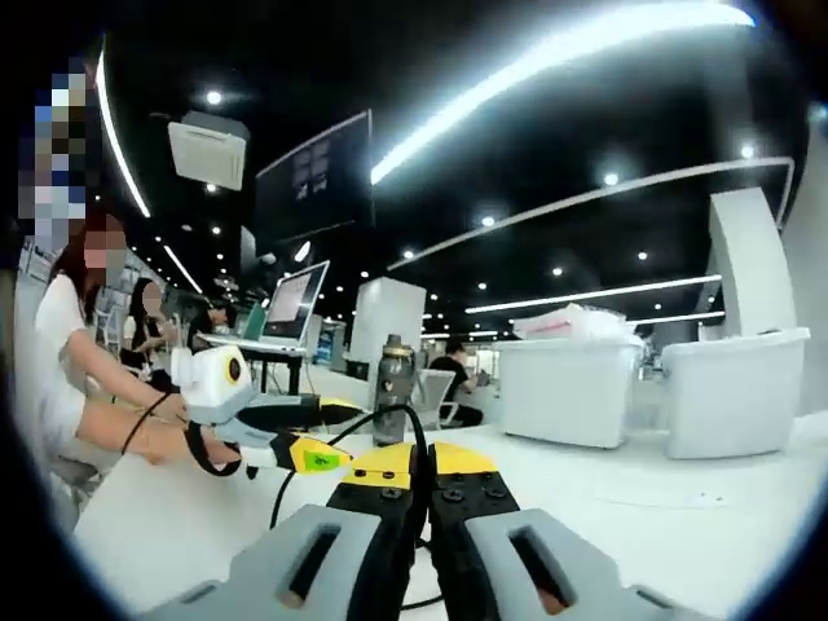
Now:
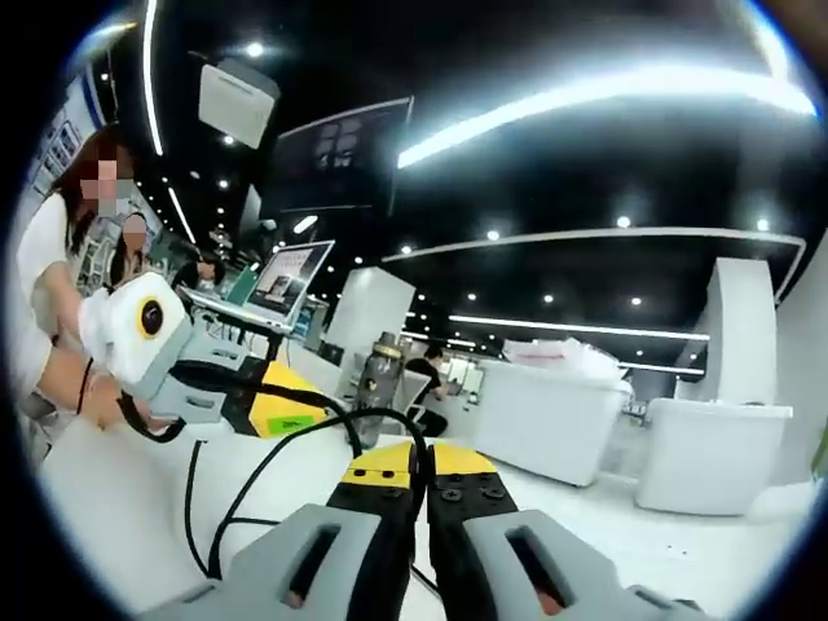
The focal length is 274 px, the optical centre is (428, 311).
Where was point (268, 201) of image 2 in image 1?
[261, 237]
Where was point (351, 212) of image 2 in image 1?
[338, 230]
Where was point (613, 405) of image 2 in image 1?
[627, 361]
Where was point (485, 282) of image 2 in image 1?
[491, 269]
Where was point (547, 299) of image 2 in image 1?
[556, 272]
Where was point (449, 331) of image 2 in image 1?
[469, 325]
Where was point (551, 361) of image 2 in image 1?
[559, 330]
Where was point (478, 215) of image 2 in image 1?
[469, 205]
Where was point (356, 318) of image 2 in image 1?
[374, 331]
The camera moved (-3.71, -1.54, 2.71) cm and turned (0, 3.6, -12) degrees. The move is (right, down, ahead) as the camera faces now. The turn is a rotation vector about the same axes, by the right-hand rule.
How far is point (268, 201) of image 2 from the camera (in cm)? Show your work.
Same point in image 1: (261, 237)
Lens distortion: too large to triangulate
Estimated depth ≈ 83.9 cm
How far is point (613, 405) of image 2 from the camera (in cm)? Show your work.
Same point in image 1: (627, 361)
Lens distortion: too large to triangulate
Estimated depth ≈ 50.7 cm
